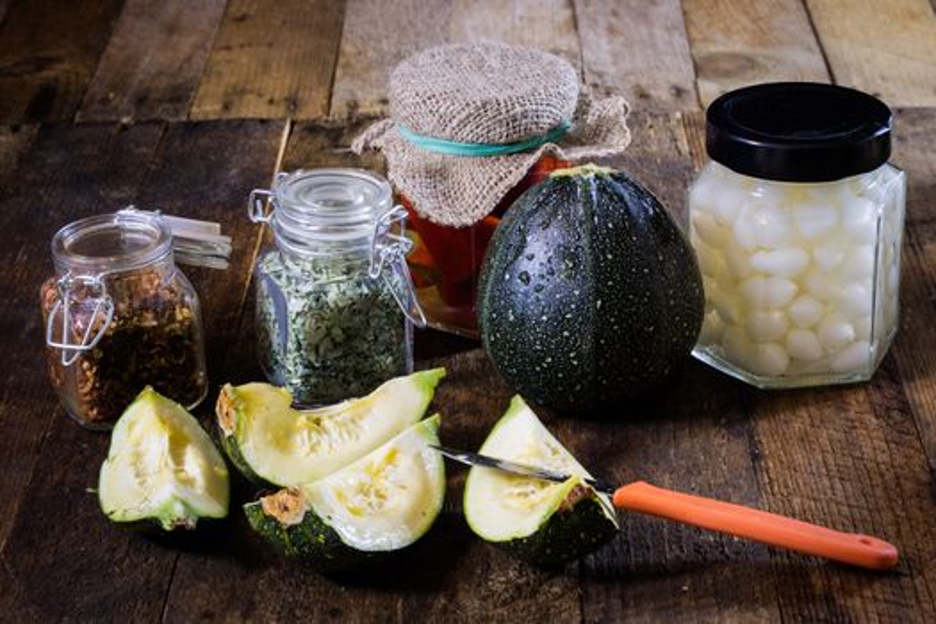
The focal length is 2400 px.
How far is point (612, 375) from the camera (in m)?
1.000
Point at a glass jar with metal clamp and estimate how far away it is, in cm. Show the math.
Position in the image: (332, 286)
Endpoints: (328, 170), (337, 400)
Size in the image = √((337 - 328)² + (400 - 170)²) = 230 px
Physical size ≈ 9.7 cm
Depth = focal length × physical size / size in the image = 2400 × 9.7 / 230 = 101.2 cm
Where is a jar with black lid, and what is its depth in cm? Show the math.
Position in the image: (799, 236)
Endpoints: (799, 82), (799, 385)
Size in the image = 385 - 82 = 303 px
Physical size ≈ 12.8 cm
Depth = focal length × physical size / size in the image = 2400 × 12.8 / 303 = 101.4 cm
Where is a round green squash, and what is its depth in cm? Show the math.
Position in the image: (589, 291)
Endpoints: (574, 409), (603, 168)
Size in the image = √((603 - 574)² + (409 - 168)²) = 243 px
Physical size ≈ 10.0 cm
Depth = focal length × physical size / size in the image = 2400 × 10.0 / 243 = 98.8 cm
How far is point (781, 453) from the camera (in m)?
0.996
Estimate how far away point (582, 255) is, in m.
0.984
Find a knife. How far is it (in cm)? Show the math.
Position in the image: (714, 516)
Endpoints: (435, 448), (895, 558)
Size in the image = √((895 - 435)² + (558 - 448)²) = 473 px
Physical size ≈ 18.1 cm
Depth = focal length × physical size / size in the image = 2400 × 18.1 / 473 = 91.8 cm
